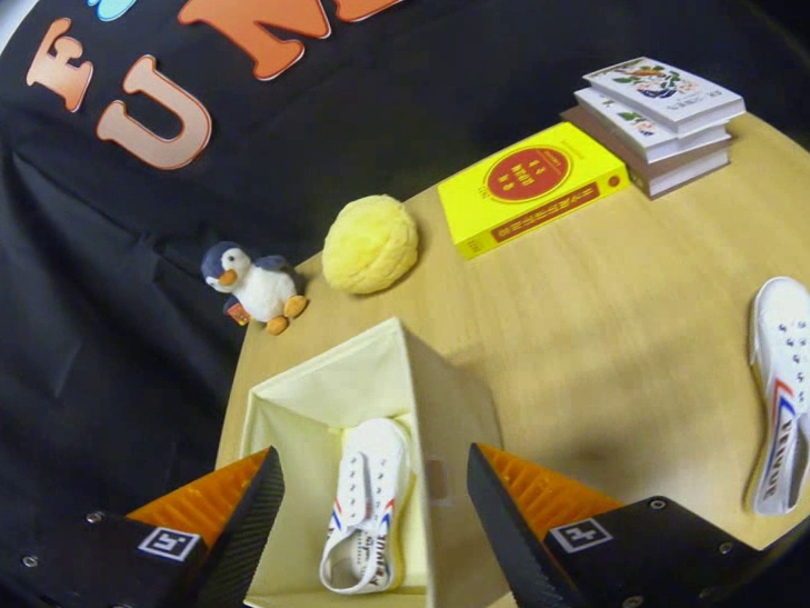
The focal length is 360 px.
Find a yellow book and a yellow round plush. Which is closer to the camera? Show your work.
Yellow book: at (552, 172), depth ≈ 41.4 cm
Yellow round plush: at (370, 245), depth ≈ 48.4 cm
Depths: 41.4 < 48.4
Closer to the camera: yellow book
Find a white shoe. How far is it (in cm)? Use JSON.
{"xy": [365, 517], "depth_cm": 27.4}
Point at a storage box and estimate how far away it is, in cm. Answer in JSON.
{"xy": [380, 376], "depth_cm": 30.7}
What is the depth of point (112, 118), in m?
0.594
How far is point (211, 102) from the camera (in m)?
0.584
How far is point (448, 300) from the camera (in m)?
0.456
